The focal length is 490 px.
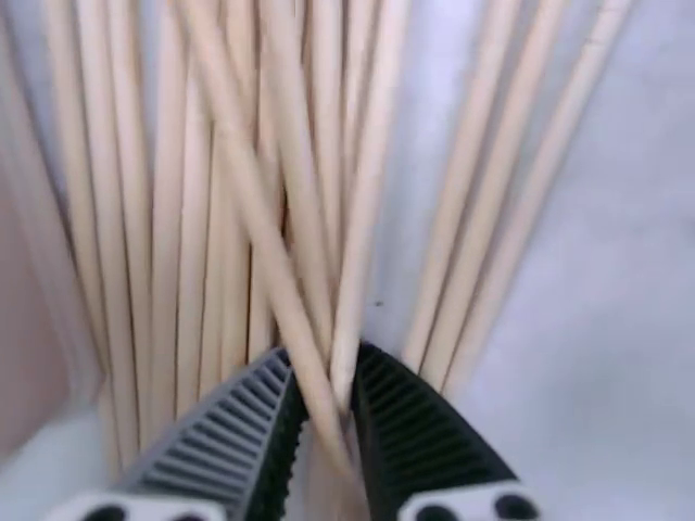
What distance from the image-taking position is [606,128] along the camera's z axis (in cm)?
10.9

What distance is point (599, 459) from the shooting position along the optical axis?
0.144 metres

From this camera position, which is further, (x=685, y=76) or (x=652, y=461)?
(x=652, y=461)

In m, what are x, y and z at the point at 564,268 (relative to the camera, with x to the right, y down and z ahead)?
(0.055, 0.003, 0.120)

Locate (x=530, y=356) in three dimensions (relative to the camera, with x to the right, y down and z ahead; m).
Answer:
(0.052, 0.027, 0.133)

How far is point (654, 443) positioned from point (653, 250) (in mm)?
61

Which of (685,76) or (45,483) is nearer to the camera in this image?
(685,76)

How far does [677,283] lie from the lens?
0.121m

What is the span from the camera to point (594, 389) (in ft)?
0.441

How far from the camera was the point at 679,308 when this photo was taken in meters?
0.123

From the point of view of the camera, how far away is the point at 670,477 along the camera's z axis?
144 mm

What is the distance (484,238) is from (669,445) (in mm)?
80

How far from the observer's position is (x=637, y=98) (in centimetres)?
10.6

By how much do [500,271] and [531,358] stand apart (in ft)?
0.080

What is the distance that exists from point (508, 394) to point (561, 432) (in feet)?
0.056

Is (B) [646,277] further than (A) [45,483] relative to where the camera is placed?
No

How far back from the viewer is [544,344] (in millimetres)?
129

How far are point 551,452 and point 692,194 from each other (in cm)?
8.2

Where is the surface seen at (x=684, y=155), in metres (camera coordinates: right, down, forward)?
(0.077, -0.022, 0.109)

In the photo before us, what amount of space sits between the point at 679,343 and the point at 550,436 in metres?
0.044

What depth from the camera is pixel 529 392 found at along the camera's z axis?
0.142 meters
